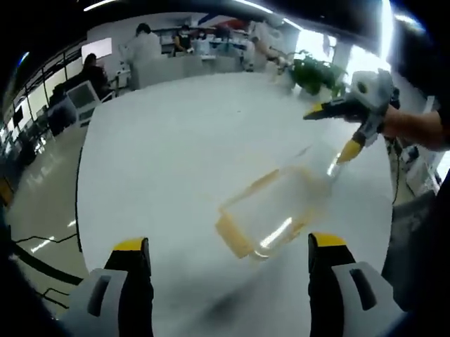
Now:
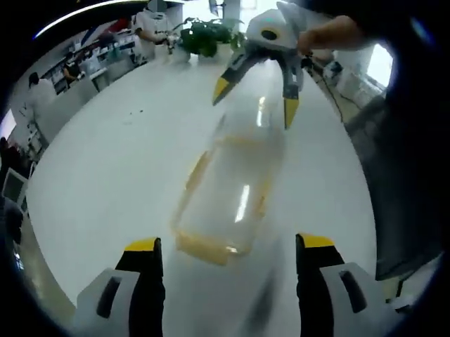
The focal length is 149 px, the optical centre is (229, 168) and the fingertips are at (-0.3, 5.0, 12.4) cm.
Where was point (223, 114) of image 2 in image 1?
[305, 149]
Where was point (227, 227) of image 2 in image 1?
[263, 231]
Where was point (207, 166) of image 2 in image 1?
[274, 180]
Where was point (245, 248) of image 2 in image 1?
[267, 254]
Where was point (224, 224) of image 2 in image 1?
[263, 228]
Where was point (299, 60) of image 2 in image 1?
[378, 121]
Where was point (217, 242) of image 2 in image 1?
[248, 237]
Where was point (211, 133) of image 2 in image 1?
[290, 158]
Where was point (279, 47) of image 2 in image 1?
[367, 102]
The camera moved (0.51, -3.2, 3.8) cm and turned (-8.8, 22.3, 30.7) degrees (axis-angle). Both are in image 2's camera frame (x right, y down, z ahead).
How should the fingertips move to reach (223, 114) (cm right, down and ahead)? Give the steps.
Same point in image 1: (305, 149)
Lens distortion: small
Corrected for the turn = (305, 149) rotated by (8.8, -22.3, -30.7) degrees = (221, 109)
Disparity in y = 109 − 114 = -5 px, too small to triangulate
Estimated depth ≈ 32.6 cm
Right of the camera ≈ -1.3 cm
Down from the camera ≈ -12.3 cm
Offset = (right, down, depth) − fingertips = (-1.3, -12.3, 32.6) − (-0.3, 5.0, 12.4) = (-1.0, -17.3, 20.2) cm
Between the fingers? no
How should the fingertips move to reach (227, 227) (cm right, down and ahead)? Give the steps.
Same point in image 1: (263, 231)
Lens distortion: small
Corrected for the turn = (263, 231) rotated by (8.8, -22.3, -30.7) degrees = (226, 195)
Disparity in y = 195 − 227 = -32 px
Pixels from centre = 195 − 168 = 27 px
Depth = (focal length × move down − pixels from centre × move ahead) ÷ disparity = (149 × (-3.2) − 27 × 3.8) ÷ (-32) = (-476.8 − 102.6) ÷ (-32) = -579.4 ÷ (-32) = 18.1 cm
Right of the camera ≈ -0.3 cm
Down from the camera ≈ 7.6 cm
Offset = (right, down, depth) − fingertips = (-0.3, 7.6, 18.1) − (-0.3, 5.0, 12.4) = (0.0, 2.6, 5.7) cm
Between the fingers? no
